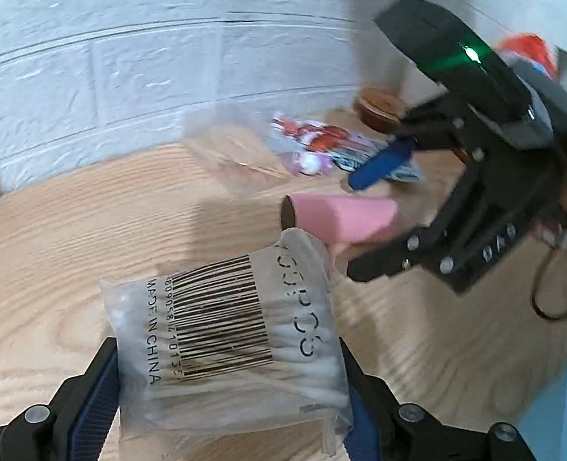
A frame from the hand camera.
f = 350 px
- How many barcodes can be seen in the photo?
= Just one
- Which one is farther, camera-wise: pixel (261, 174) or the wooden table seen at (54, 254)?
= pixel (261, 174)
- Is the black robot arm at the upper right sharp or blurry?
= Somewhat blurry
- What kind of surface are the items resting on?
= They are on a light brown wooden surface.
